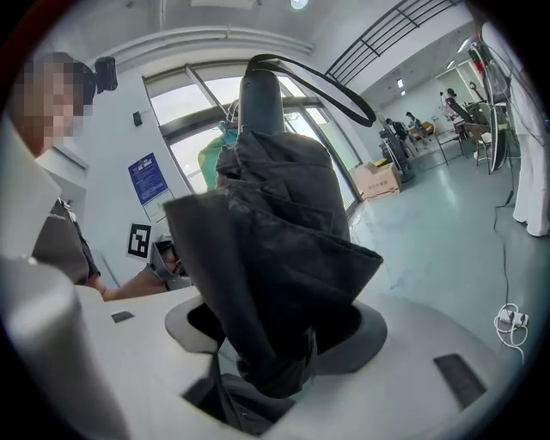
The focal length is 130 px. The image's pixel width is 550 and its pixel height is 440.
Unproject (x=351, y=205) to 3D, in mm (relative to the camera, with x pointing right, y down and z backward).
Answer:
(1589, -245, -2480)

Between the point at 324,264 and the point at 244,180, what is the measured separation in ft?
0.242

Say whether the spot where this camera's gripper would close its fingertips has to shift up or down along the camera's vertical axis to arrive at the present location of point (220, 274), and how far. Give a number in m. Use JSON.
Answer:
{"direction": "up", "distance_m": 0.025}

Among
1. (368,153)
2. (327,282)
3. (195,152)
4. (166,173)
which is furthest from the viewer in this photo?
(368,153)

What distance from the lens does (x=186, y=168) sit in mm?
1358

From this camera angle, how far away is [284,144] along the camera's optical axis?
90 mm

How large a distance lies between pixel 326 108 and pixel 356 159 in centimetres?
159.2

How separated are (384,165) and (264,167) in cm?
325.2

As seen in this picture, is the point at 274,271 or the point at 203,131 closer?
the point at 274,271

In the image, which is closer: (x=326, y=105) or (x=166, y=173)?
(x=166, y=173)

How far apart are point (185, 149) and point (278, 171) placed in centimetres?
194.1

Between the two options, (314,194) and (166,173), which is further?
(166,173)

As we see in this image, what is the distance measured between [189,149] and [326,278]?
199.0cm

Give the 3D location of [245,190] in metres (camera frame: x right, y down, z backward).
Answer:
(-0.020, -0.018, -0.084)

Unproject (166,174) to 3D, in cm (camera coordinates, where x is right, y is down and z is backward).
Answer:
(-104.4, -41.6, -98.9)

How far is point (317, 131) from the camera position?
7.952 feet

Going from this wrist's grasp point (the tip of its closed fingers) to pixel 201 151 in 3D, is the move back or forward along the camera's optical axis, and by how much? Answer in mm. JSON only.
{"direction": "forward", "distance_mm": 284}

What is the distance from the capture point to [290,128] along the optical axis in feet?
7.021

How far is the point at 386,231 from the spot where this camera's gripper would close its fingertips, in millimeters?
1958

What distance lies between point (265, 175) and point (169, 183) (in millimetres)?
1371

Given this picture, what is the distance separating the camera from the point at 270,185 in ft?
0.280

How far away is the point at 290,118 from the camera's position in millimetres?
2217

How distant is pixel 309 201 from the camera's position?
85mm

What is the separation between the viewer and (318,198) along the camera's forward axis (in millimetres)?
86

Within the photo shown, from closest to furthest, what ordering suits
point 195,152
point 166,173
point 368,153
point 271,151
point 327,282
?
point 327,282 < point 271,151 < point 166,173 < point 195,152 < point 368,153

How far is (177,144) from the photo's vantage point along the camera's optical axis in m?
1.329

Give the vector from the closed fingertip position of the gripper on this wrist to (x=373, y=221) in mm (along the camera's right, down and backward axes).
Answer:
(1549, 6, -1664)
